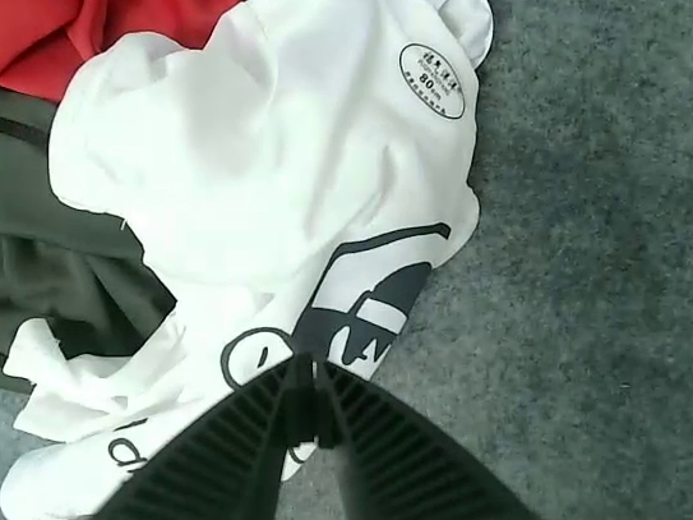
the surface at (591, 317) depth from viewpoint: 26.1 centimetres
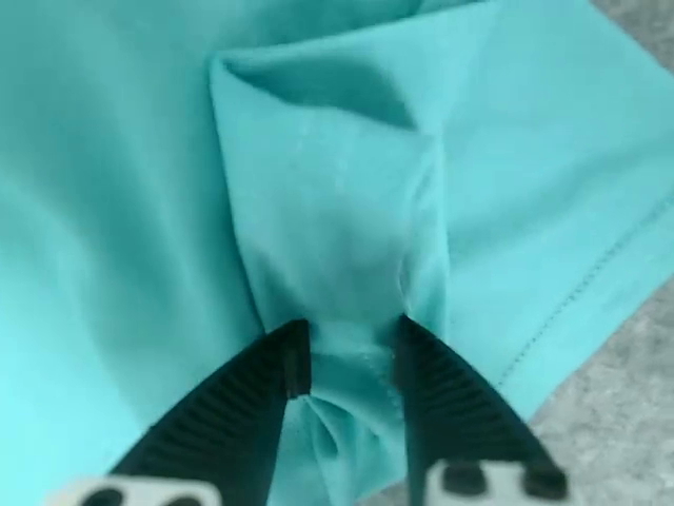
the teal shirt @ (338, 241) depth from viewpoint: 11.8 centimetres
